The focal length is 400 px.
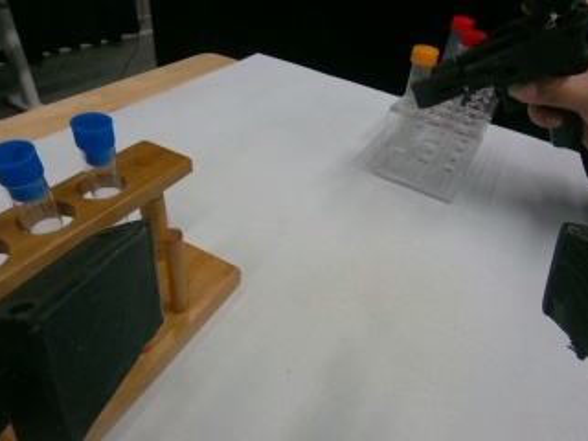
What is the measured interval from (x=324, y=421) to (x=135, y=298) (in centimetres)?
15.7

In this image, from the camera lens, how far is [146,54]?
2296 millimetres

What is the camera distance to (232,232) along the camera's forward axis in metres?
0.309

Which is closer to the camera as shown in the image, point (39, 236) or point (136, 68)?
point (39, 236)

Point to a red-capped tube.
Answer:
(460, 28)

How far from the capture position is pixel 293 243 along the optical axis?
0.305 metres

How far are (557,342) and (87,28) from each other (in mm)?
2581

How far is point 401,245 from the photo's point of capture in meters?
0.314

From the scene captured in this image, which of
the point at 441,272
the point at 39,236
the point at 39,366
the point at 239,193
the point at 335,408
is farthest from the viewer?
the point at 239,193

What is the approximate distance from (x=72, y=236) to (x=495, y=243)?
0.306m

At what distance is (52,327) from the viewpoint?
0.195 feet

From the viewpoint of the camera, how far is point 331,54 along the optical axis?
1.137 metres

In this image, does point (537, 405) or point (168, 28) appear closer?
point (537, 405)

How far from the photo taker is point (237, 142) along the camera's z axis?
0.415 meters

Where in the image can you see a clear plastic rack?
(430, 146)

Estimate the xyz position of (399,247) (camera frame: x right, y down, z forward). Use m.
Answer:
(0.084, 0.021, 0.313)

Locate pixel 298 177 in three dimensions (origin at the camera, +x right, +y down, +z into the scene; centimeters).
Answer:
(0.5, -4.0, 37.6)

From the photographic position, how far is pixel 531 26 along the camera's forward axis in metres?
0.307

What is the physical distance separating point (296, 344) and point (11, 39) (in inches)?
68.53
